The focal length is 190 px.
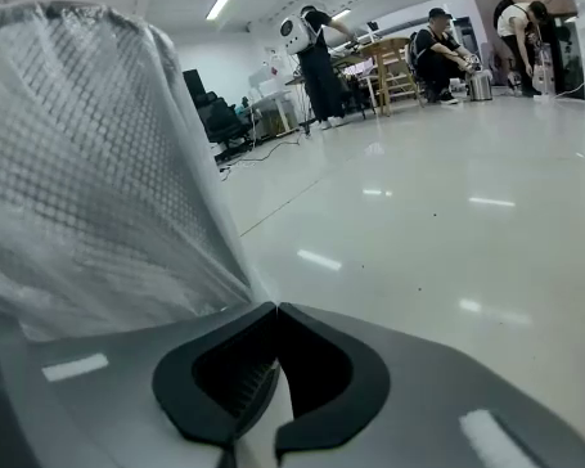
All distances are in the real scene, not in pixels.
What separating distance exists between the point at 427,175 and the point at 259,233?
0.42 metres

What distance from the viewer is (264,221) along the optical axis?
474 millimetres

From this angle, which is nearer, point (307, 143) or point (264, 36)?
point (307, 143)

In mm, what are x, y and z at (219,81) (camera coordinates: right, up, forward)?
(-1453, 3043, 3033)

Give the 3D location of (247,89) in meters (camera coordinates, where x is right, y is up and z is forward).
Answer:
(-0.955, 3.133, 3.462)

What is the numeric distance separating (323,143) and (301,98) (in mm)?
4296

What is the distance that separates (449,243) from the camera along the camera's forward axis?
0.23 metres

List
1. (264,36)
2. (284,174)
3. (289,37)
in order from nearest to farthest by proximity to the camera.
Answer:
(284,174) → (289,37) → (264,36)

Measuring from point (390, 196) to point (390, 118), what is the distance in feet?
4.96

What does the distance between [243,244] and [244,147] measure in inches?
139.60

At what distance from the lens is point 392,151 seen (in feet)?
2.08

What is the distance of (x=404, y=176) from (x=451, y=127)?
0.63 metres

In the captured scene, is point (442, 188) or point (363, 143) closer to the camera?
point (442, 188)

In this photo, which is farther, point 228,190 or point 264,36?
point 264,36

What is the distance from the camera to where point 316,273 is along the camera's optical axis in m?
0.28

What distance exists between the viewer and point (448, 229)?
25.3cm

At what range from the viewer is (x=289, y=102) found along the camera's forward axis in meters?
3.50

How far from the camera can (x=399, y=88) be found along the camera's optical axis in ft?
11.86

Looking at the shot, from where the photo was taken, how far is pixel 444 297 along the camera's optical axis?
180mm

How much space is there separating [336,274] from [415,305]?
10.9cm

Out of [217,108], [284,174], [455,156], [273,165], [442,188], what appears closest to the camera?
[442,188]

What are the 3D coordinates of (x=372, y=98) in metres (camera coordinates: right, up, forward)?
(1.777, 2.884, 3.456)

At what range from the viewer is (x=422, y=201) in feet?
1.09
